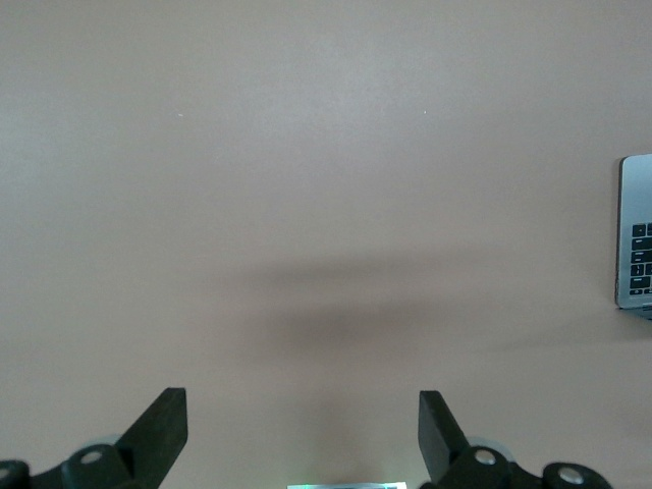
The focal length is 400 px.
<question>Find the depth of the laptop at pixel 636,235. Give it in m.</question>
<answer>0.53 m</answer>
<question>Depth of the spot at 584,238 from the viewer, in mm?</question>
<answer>537 mm</answer>
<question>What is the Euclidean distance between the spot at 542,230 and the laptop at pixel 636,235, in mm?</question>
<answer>123 mm</answer>
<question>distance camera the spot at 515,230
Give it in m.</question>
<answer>0.54 m</answer>
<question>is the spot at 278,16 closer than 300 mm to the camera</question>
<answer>no</answer>
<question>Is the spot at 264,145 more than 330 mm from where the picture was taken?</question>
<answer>yes</answer>
